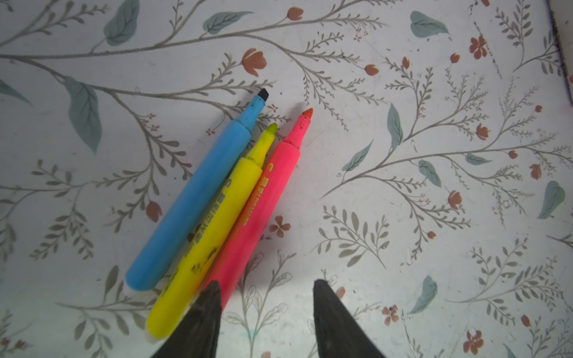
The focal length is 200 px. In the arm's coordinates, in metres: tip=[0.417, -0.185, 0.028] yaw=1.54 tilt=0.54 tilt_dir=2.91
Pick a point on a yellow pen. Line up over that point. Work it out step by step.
Yellow pen: at (211, 226)
Spot straight below the gripper: (262, 270)
Offset right in the picture ≈ -0.028 m
Offset up in the picture ≈ 0.028 m
Picture right, in the arm's axes = (cos(yaw), sin(yaw)) = (cos(1.54), sin(1.54)) = (0.031, 1.000)
Picture up, in the arm's axes = (-sin(yaw), cos(yaw)) = (-1.000, 0.031)
Move = offset right × picture right + offset up × picture up = -0.028 × (0.031, 1.000) + 0.028 × (-1.000, 0.031) = (-0.029, -0.027) m
Target = tip + move = (0.417, -0.185) + (-0.029, -0.027) = (0.388, -0.212) m
Distance to move = √((-0.029)² + (-0.027)²) = 0.040 m
Lined up to begin with (within 0.02 m)? 0.040 ≥ 0.02, so no
